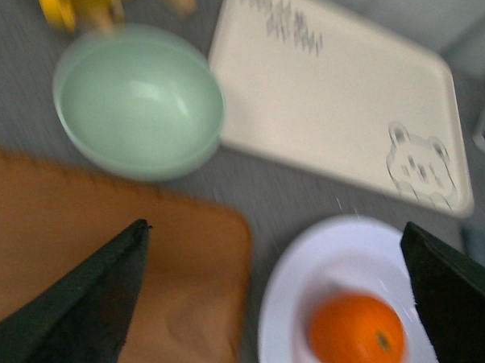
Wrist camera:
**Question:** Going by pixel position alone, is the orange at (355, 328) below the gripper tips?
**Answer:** yes

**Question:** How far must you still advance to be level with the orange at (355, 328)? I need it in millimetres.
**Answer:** approximately 76 mm

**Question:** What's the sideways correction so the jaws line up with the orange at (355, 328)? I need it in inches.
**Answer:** right by 3.1 in

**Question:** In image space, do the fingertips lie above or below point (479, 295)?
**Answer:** above

